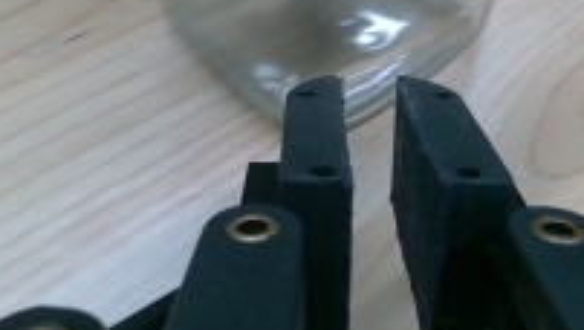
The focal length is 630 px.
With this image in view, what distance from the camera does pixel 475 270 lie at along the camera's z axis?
79mm

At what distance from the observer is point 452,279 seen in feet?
0.26

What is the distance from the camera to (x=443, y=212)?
77mm

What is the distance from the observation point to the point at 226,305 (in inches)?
2.37

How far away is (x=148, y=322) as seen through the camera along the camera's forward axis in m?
0.07
